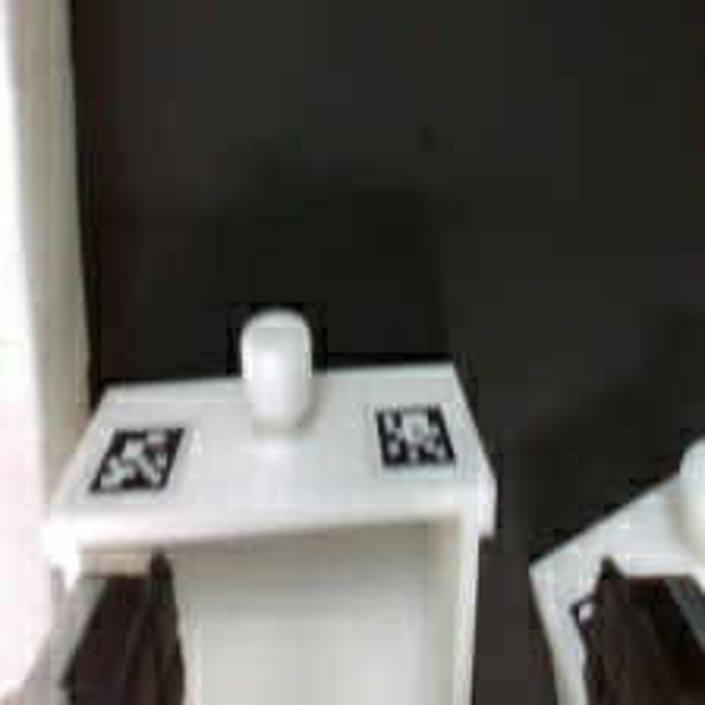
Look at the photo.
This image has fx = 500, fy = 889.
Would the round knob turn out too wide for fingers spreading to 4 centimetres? no
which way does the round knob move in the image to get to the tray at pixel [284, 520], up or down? down
